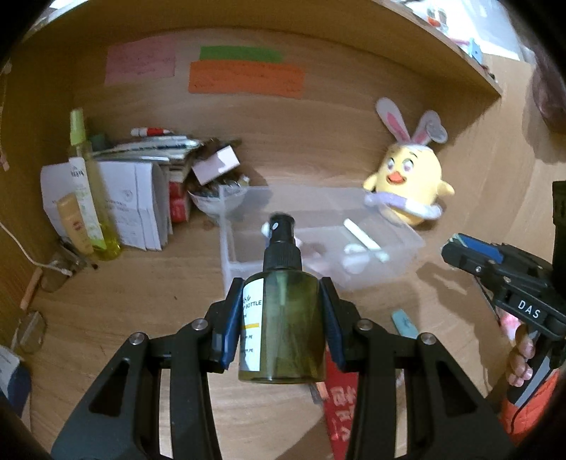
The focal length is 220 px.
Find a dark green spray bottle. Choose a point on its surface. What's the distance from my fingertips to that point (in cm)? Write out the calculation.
Where the fingertips would meet: at (283, 286), depth: about 13.1 cm
Dark green spray bottle: at (282, 340), depth: about 8.0 cm
Ahead = object depth - fingertip depth = 8.0 - 13.1 = -5.1 cm
Right of the fingertips: about 0.0 cm
Down from the fingertips: about 1.0 cm
Distance = sqrt(ahead^2 + right^2 + down^2) = sqrt((-5.1)^2 + 0.0^2 + 1.0^2) = 5.2 cm
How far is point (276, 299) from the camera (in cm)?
9.0
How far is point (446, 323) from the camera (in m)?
0.223
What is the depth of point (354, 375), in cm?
15.4
